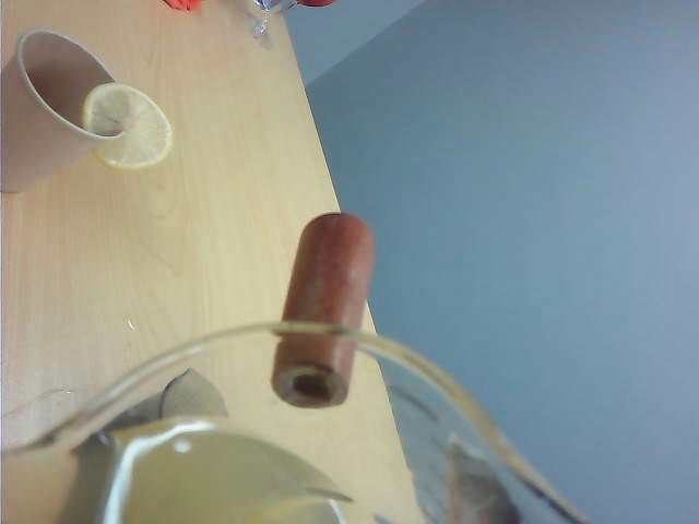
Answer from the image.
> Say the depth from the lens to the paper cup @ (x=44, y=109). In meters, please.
0.28
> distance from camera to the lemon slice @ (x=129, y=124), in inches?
13
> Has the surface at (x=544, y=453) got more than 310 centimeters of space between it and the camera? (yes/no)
no
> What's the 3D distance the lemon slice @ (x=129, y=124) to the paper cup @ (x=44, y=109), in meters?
0.06
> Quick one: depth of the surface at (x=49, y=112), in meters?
0.28
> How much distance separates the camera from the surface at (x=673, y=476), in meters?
1.29
